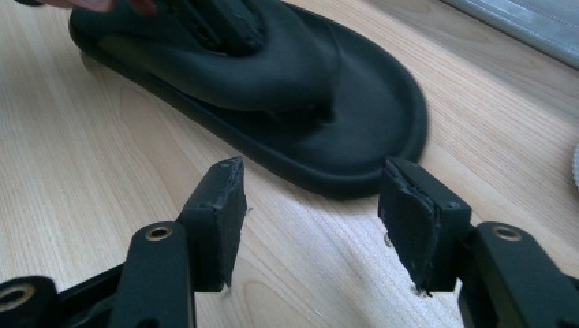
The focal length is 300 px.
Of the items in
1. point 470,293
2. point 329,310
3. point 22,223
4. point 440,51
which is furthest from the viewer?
point 440,51

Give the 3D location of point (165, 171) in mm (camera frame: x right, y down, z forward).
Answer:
(-75, 5, 182)

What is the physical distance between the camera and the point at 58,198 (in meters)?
0.180

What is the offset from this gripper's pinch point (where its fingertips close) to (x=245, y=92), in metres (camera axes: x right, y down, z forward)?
(-0.028, -0.038, 0.017)

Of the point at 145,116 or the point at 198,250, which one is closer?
the point at 198,250

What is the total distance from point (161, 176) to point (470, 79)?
0.678 ft

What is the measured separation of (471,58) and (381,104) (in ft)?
0.262

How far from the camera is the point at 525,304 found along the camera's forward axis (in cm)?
5.0

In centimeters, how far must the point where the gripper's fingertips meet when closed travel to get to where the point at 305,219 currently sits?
5.2

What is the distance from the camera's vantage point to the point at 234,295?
5.64 inches

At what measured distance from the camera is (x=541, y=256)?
2.38 inches

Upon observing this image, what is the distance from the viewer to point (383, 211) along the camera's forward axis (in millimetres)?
100

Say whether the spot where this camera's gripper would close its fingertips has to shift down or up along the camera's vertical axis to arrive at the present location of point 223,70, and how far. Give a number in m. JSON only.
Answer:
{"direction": "up", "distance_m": 0.048}

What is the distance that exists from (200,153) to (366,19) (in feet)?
0.541

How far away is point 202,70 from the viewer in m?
0.141

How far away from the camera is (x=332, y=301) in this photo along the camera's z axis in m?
0.138

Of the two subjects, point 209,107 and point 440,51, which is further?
point 440,51

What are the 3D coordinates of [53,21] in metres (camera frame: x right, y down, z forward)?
(-0.218, -0.132, 0.274)

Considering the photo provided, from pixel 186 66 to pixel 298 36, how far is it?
59mm

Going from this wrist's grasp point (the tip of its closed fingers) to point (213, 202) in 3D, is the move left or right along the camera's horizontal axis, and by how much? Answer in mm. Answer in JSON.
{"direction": "left", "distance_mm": 27}

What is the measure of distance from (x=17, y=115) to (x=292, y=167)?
0.701 ft

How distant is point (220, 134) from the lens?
0.188 m

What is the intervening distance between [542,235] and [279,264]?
0.129 m

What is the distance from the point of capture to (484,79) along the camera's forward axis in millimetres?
192

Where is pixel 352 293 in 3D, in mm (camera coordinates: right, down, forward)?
(30, 61, 139)

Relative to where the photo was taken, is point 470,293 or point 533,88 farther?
point 533,88

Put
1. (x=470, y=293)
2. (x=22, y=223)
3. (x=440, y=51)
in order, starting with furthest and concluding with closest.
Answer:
(x=440, y=51), (x=22, y=223), (x=470, y=293)
